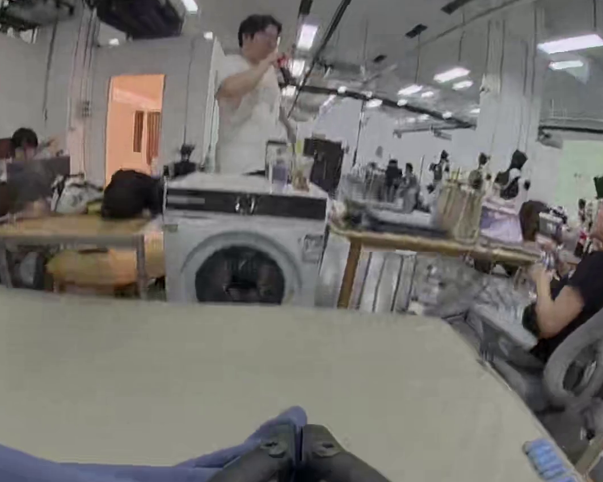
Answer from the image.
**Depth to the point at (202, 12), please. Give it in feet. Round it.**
21 feet

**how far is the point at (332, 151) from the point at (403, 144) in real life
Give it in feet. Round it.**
7 feet

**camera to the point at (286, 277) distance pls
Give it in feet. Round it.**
4 feet

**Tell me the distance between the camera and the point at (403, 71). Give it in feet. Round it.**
25 feet

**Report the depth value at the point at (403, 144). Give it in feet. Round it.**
26 feet

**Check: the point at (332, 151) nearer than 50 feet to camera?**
Yep

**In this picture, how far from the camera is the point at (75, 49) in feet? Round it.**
13 feet

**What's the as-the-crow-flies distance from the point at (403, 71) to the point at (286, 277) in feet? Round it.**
27 feet

